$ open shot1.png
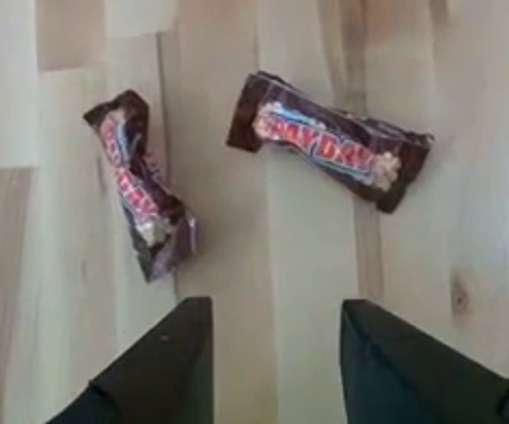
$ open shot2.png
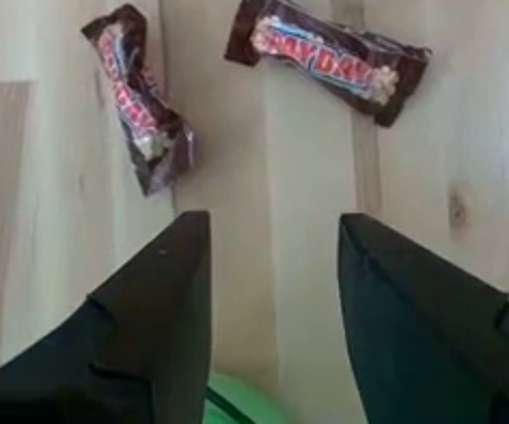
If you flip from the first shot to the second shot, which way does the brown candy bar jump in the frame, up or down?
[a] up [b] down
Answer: a
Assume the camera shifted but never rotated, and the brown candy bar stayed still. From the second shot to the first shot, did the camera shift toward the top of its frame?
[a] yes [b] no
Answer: a
